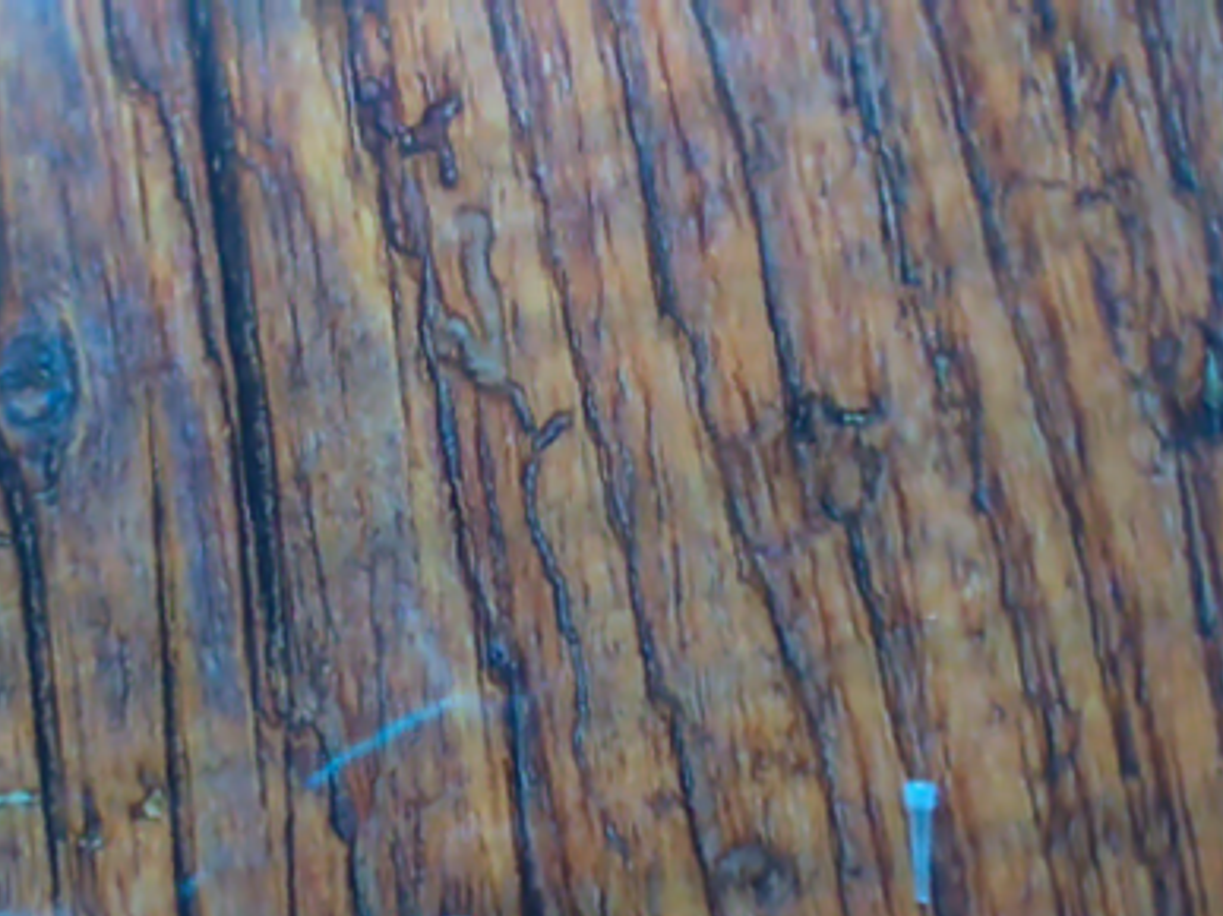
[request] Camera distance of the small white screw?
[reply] Roughly 29.0 centimeters from the viewpoint.
